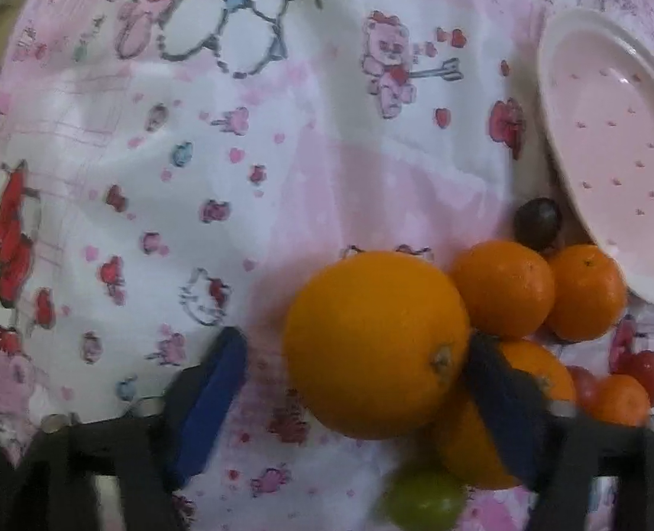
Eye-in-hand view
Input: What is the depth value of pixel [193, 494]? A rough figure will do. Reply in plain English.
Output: The camera is 11 cm from pixel [193, 494].
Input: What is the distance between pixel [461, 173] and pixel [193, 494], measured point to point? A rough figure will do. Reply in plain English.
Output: Looks like 17 cm.
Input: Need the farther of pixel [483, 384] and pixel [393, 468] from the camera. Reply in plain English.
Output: Pixel [393, 468] is farther.
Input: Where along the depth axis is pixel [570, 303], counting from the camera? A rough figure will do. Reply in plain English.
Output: Approximately 13 cm.
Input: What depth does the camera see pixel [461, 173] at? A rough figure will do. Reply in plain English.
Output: 15 cm from the camera.
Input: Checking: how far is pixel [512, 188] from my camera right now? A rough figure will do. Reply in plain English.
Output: 15 cm.
